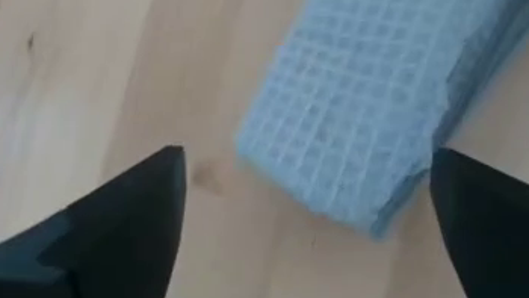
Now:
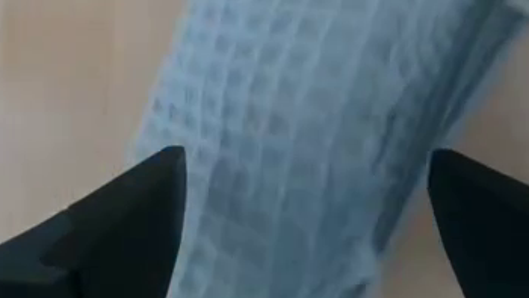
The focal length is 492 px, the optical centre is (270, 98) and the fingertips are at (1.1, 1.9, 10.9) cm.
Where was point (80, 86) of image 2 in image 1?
[204, 69]
